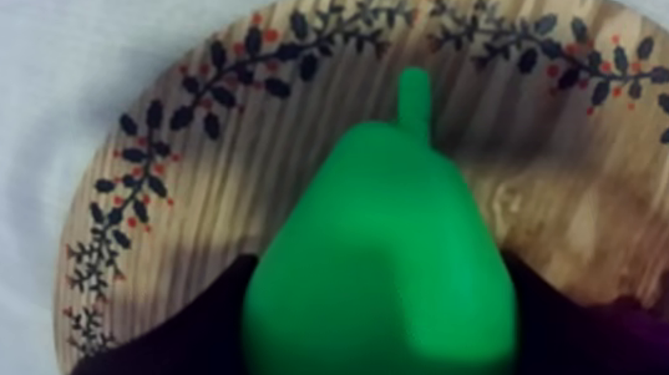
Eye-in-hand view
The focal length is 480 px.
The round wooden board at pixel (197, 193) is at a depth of 15.7 cm.
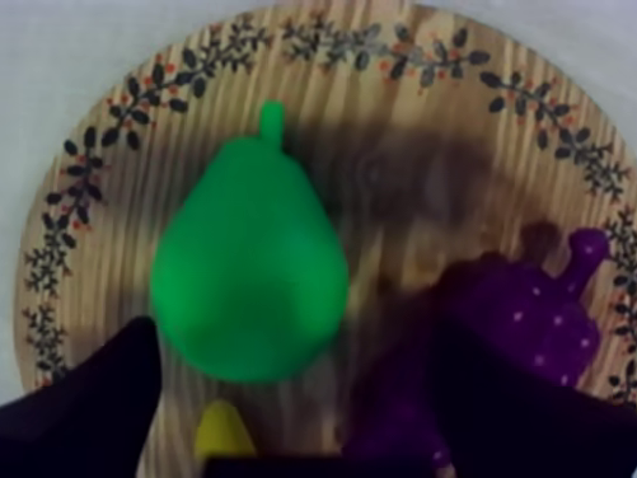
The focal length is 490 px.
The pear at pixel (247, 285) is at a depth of 15.1 cm.
